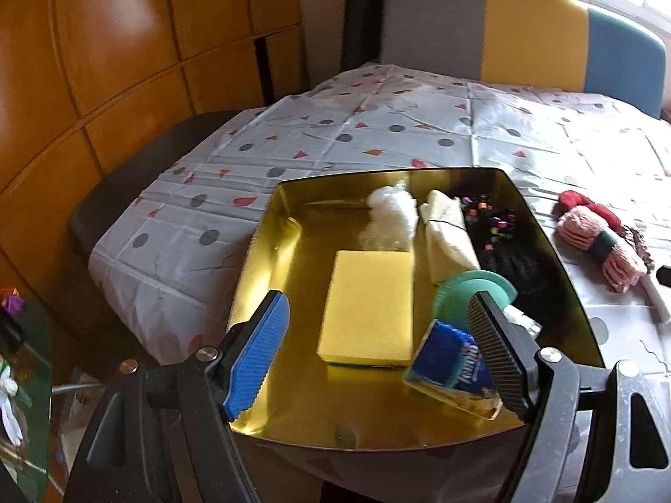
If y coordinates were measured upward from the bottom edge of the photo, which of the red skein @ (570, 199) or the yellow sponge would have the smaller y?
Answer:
the yellow sponge
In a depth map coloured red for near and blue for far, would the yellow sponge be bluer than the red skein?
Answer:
no
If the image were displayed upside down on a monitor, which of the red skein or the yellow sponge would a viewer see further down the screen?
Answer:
the red skein
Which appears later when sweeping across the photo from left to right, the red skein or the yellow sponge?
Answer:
the red skein
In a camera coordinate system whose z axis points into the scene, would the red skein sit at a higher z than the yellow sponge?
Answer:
yes
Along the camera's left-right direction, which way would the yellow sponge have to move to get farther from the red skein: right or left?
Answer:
left
